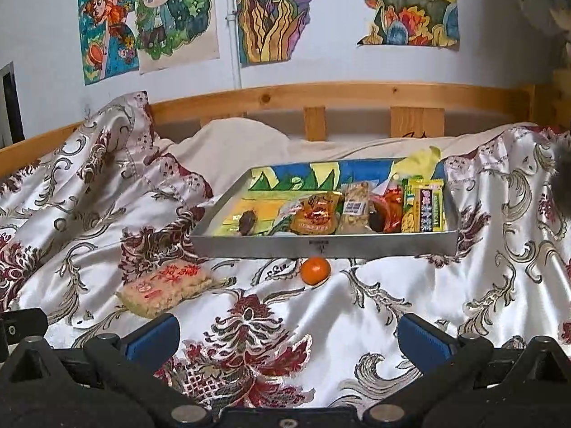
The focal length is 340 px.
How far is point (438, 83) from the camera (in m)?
0.613
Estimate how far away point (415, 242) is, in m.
0.369
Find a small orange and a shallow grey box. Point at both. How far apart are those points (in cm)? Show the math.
Small orange: at (315, 270), depth: about 37.4 cm
Shallow grey box: at (321, 245), depth: about 40.7 cm
Difference across the image: about 2.8 cm
Depth difference = 40.7 - 37.4 = 3.3 cm
Straight-line distance = sqrt(difference across the image^2 + depth difference^2) = sqrt(2.8^2 + 3.3^2) = 4.3 cm
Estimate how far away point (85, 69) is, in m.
0.857
